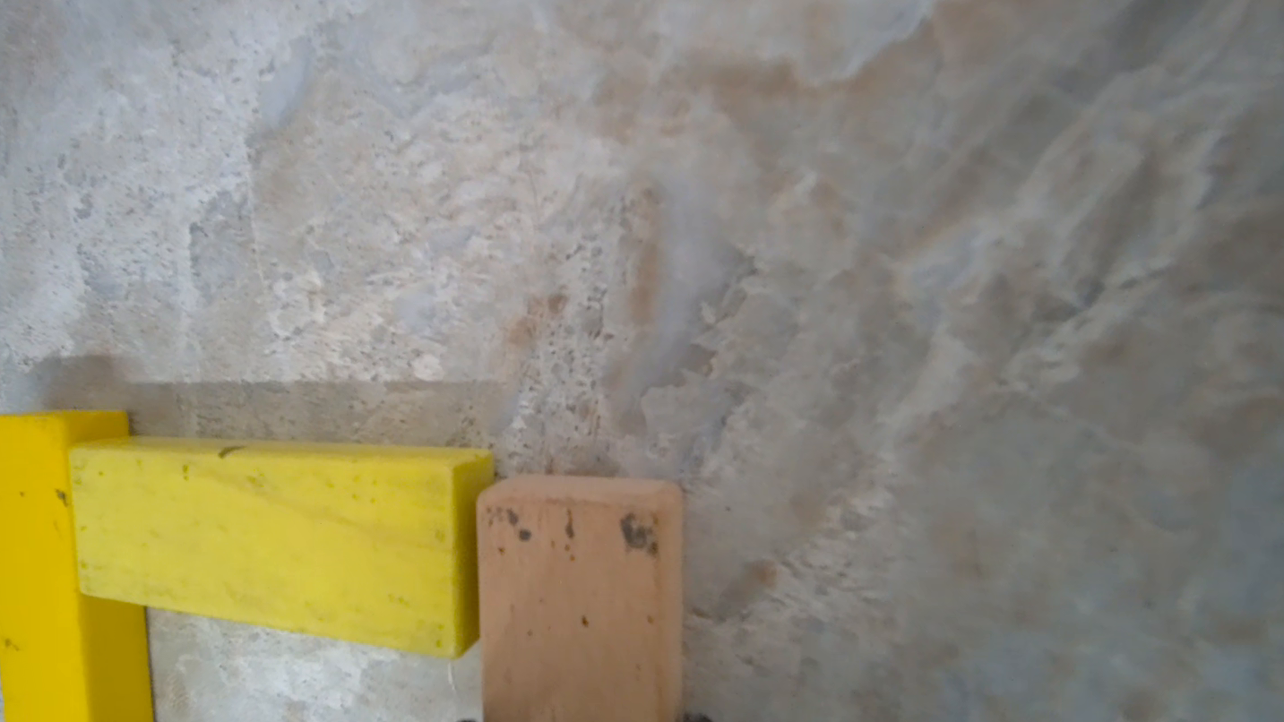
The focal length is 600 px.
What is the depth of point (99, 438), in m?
0.130
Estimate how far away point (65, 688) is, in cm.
13.0
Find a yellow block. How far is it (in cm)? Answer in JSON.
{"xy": [317, 538], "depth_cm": 10.2}
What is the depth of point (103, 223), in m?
0.135
